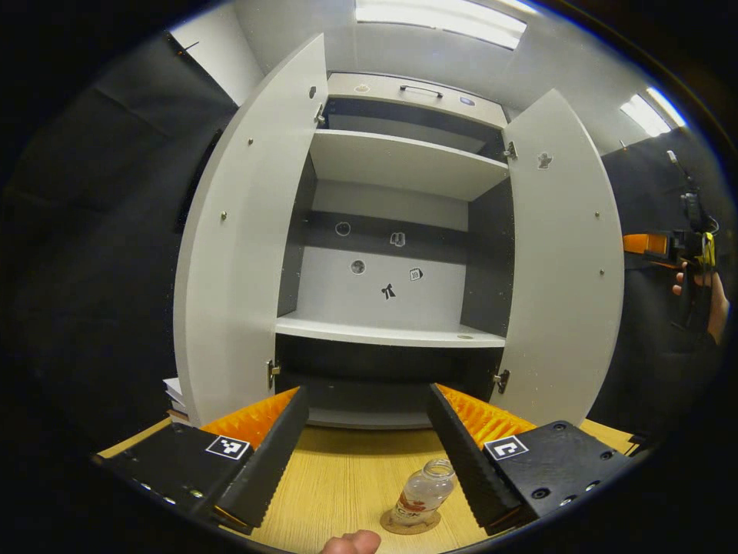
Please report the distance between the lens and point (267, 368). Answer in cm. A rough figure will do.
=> 34 centimeters
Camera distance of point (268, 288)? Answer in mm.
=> 340 millimeters
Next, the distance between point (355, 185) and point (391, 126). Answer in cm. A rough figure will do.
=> 23 centimeters
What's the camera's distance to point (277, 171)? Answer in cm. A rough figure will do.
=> 29 centimeters
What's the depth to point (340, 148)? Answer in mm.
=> 491 millimeters
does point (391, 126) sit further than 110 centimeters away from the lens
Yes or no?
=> no
